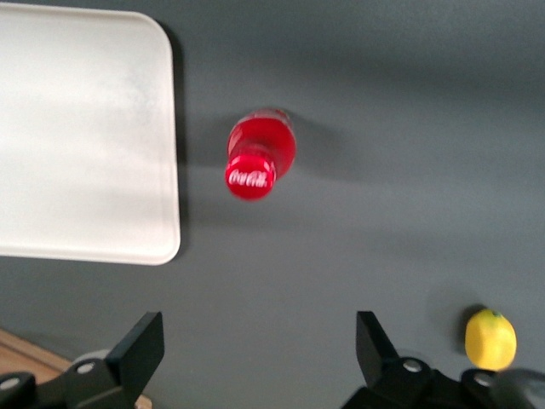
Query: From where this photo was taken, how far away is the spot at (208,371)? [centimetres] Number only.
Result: 46.0
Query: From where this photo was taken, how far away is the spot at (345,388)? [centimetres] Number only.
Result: 47.0
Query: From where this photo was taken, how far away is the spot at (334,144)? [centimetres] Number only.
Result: 34.8
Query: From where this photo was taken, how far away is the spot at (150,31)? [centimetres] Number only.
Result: 31.0
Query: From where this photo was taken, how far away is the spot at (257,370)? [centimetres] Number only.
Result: 45.9
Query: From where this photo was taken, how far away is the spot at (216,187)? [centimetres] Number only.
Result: 36.6
